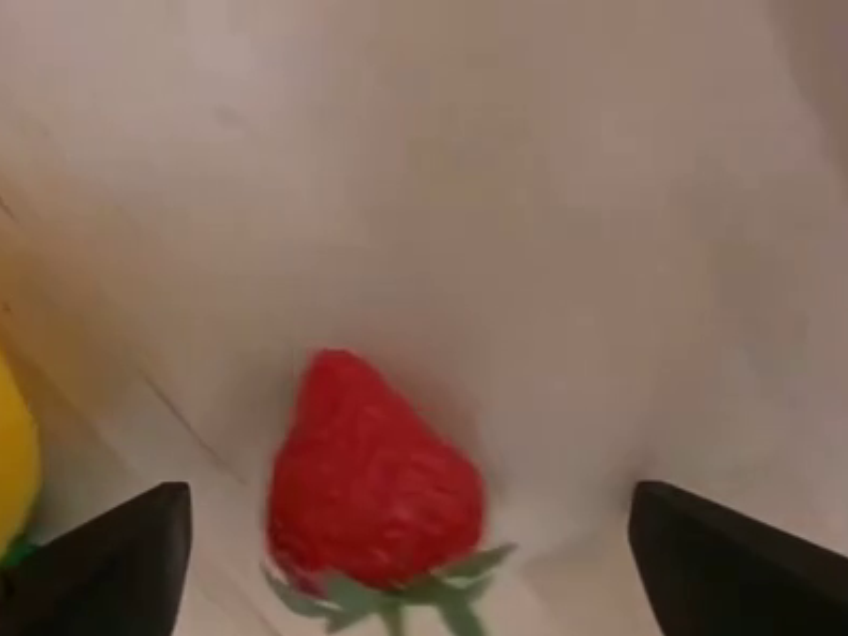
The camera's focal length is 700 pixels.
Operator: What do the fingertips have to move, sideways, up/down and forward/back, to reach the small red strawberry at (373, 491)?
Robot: left by 8 millimetres, up by 14 millimetres, back by 19 millimetres
